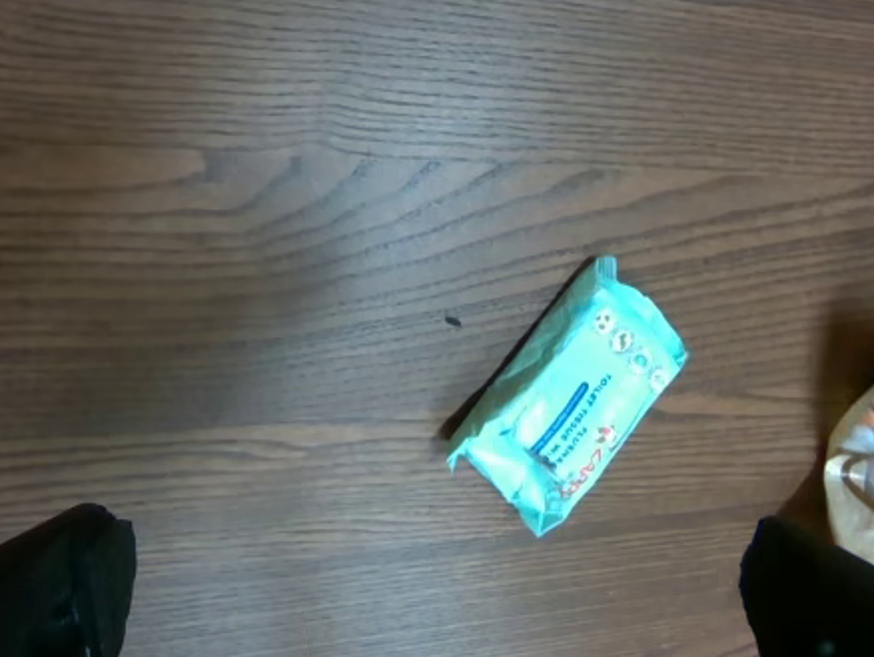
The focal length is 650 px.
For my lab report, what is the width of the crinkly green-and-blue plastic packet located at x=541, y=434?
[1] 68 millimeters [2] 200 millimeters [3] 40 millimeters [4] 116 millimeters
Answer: 1
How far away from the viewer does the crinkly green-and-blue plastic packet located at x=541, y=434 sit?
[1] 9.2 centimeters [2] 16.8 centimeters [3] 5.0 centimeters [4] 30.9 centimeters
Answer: 4
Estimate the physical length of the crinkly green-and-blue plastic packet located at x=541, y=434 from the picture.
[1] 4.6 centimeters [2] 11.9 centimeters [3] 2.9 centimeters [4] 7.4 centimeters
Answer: 2
